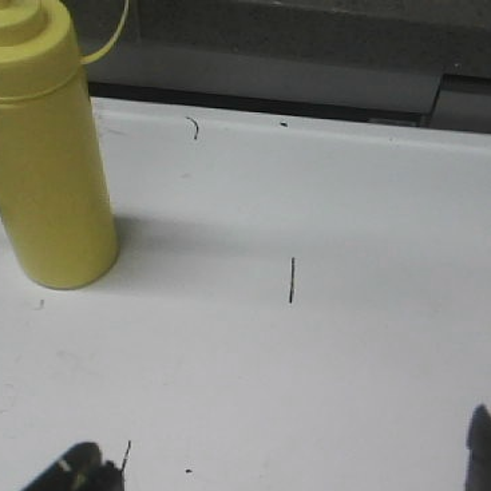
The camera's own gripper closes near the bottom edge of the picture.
Q: How far is the bottle at (34,153) from the end of the gripper fingers?
A: About 0.259 m
